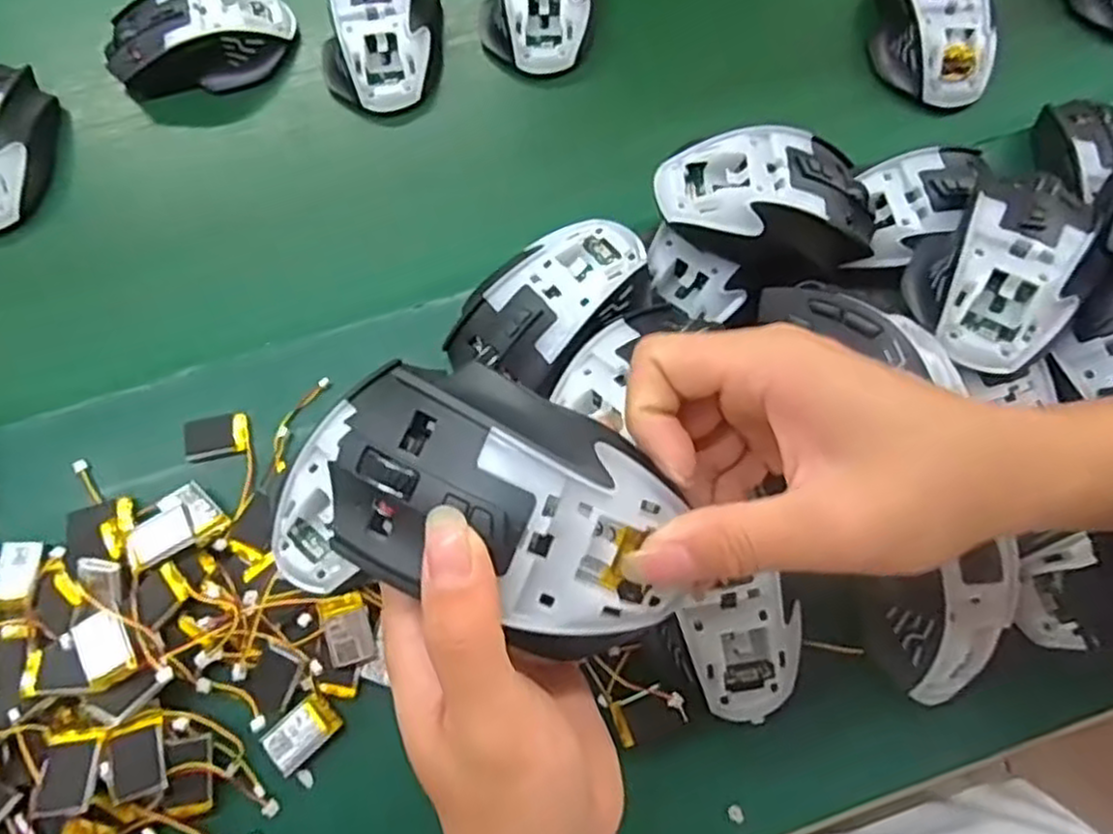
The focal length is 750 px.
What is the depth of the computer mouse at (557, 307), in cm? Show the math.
Edges: (624, 225), (486, 366)
Physical size ≈ 10.1 cm
Size in pixels = √((624 − 486)² + (366 − 225)²) = 197 px
Depth = focal length × physical size ÷ size in pixels = 750 × 10.1 ÷ 197 = 38.5 cm
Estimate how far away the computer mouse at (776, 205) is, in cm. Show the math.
Edges: (656, 204), (870, 204)
Physical size ≈ 10.9 cm
Size in pixels = 870 − 656 = 214 px
Depth = focal length × physical size ÷ size in pixels = 750 × 10.9 ÷ 214 = 38.2 cm
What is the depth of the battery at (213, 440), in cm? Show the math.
Edges: (184, 443), (251, 431)
Physical size ≈ 3.6 cm
Size in pixels = √((251 − 184)² + (443 − 431)²) = 68 px
Depth = focal length × physical size ÷ size in pixels = 750 × 3.6 ÷ 68 = 39.7 cm
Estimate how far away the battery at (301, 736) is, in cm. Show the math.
Edges: (270, 762), (331, 706)
Physical size ≈ 3.8 cm
Size in pixels = √((331 − 270)² + (762 − 706)²) = 83 px
Depth = focal length × physical size ÷ size in pixels = 750 × 3.8 ÷ 83 = 34.3 cm
